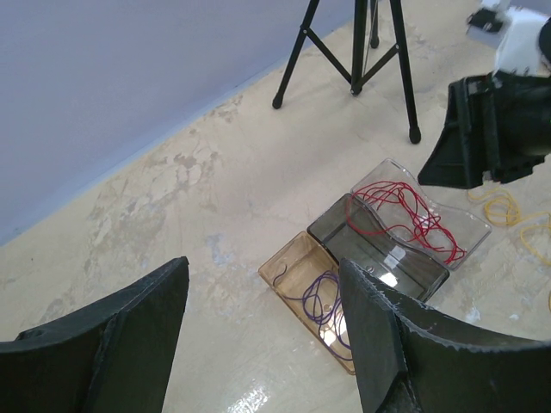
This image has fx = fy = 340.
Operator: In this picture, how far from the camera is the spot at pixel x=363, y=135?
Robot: Approx. 0.579 meters
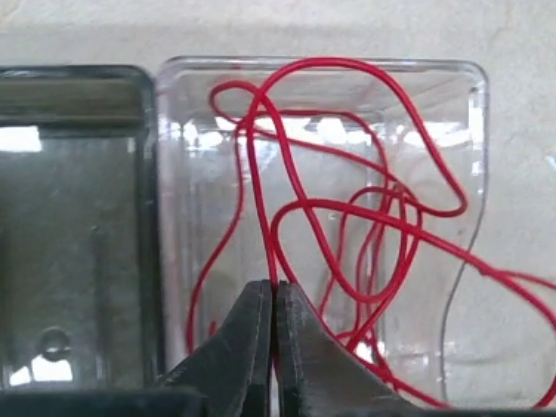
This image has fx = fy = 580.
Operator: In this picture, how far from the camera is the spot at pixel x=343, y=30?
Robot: Approx. 0.204 meters
